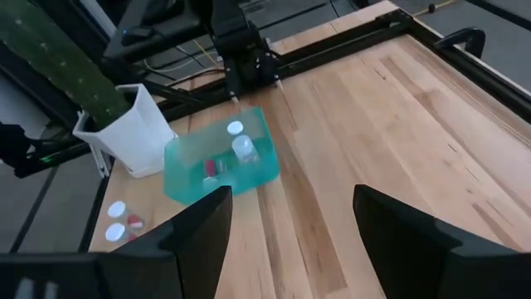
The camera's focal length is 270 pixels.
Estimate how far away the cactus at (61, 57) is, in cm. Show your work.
True size: about 6.5 cm
Edges: (44, 75), (75, 44)
Size in the image = sqrt((75 - 44)^2 + (75 - 44)^2) = 44 px
Depth = focal length * true size / size in the image = 270 * 6.5 / 44 = 39.9 cm
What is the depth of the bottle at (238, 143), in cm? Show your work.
True size: about 3.2 cm
Edges: (232, 147), (250, 138)
Size in the image = sqrt((250 - 232)^2 + (147 - 138)^2) = 20 px
Depth = focal length * true size / size in the image = 270 * 3.2 / 20 = 43.2 cm
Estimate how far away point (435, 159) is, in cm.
38.1
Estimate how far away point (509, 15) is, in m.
1.76
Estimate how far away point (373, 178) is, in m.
0.39
